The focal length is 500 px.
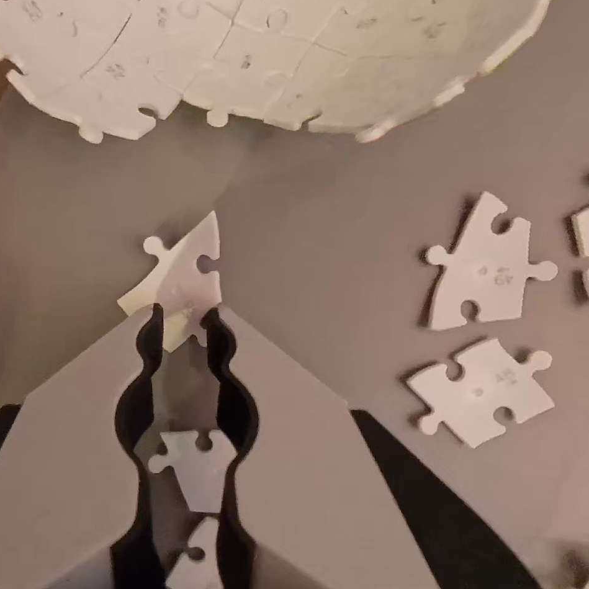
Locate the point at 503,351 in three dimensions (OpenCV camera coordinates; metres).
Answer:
(0.057, 0.019, 0.161)

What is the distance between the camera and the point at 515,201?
166 millimetres

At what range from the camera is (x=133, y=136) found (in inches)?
5.02

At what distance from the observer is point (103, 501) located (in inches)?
2.65

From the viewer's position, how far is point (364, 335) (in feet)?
0.520

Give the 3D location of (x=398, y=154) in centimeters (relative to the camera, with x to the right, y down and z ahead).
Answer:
(2.7, -3.9, 16.3)

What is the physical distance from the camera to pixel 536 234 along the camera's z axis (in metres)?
0.166

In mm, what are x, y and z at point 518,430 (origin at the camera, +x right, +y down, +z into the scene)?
(63, 42, 163)

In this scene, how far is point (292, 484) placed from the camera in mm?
77

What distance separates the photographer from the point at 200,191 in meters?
0.155

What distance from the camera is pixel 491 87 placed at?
167mm

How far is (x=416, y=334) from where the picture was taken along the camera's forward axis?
0.527 ft
